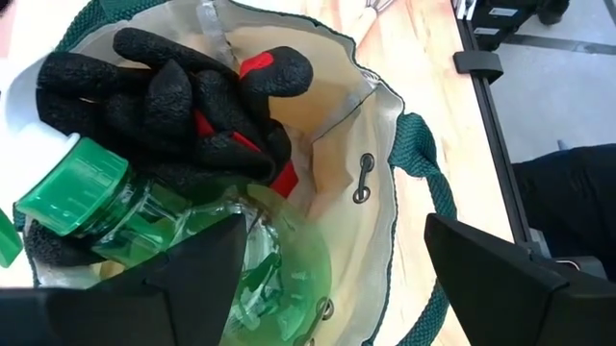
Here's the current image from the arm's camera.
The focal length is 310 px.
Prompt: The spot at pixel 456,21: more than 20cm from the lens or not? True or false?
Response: true

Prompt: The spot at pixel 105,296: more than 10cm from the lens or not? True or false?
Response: false

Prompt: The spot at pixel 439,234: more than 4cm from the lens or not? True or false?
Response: true

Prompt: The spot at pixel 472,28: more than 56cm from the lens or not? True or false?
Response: false

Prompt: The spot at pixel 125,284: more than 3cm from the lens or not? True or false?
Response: true

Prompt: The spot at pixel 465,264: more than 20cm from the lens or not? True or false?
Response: false

